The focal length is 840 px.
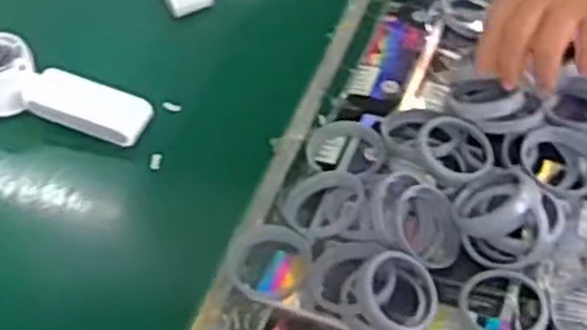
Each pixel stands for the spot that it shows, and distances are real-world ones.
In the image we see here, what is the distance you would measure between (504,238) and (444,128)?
0.356 ft

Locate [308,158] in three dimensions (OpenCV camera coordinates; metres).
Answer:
(0.011, -0.005, 0.664)

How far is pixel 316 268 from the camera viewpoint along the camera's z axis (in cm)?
59.8

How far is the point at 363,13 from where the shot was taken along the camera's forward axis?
78.4 centimetres

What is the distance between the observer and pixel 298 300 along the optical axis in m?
0.58

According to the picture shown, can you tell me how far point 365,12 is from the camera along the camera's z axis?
2.579 feet

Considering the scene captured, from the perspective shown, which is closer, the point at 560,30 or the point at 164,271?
the point at 560,30

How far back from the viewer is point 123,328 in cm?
77.5

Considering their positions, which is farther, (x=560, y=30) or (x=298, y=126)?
(x=298, y=126)

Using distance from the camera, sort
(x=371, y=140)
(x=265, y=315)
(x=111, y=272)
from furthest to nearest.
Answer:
(x=111, y=272), (x=371, y=140), (x=265, y=315)

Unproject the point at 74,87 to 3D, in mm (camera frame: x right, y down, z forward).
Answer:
(-190, -67, 724)

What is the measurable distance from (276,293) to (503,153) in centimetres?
20.3

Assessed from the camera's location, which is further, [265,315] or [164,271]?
[164,271]

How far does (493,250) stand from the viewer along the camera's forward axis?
0.60m

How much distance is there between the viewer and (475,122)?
656mm

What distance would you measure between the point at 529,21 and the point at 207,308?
301mm

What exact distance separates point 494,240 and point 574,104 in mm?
171

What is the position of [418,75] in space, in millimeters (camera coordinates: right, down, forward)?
(104, -75, 718)

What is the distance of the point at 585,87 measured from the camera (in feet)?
2.24

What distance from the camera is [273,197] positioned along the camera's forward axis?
648mm

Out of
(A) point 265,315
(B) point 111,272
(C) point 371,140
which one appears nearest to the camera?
(A) point 265,315

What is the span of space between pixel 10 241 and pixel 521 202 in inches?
16.72

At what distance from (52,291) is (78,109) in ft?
0.54
